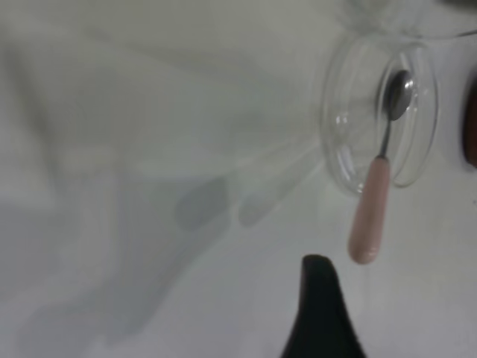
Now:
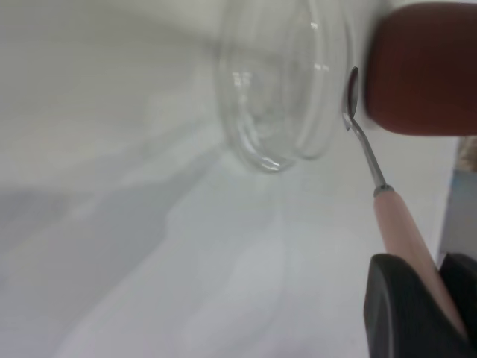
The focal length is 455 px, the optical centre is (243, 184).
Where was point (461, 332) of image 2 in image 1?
on the gripper
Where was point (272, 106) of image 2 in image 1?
[366, 141]
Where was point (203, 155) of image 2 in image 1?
[309, 176]
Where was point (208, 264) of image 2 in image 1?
hidden
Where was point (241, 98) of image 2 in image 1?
[342, 133]
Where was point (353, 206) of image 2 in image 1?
[438, 240]
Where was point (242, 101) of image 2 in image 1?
[342, 136]
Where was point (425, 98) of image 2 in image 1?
out of view
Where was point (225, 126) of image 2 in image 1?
[328, 154]
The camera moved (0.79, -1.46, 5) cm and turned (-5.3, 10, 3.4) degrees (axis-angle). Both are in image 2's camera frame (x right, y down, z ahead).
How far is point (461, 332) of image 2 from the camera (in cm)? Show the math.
In image 1: it moves with the camera, so can't triangulate
Estimated depth ≈ 9.0 cm
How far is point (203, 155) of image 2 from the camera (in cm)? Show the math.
In image 1: (309, 176)
Lens distortion: small
With the camera's turn undone = (309, 176) rotated by (5.3, -10, -3.4) degrees = (227, 132)
Parallax in x = 227 - 203 = 24 px
Pixels from centre = 227 - 243 = -16 px
Depth = (focal length × move right - pixels from centre × move ahead) / parallax = (455 × 0.79 - (-16) × 5) / 24 = (359.45 - (-80)) / 24 = 439.45 / 24 = 18.3 cm
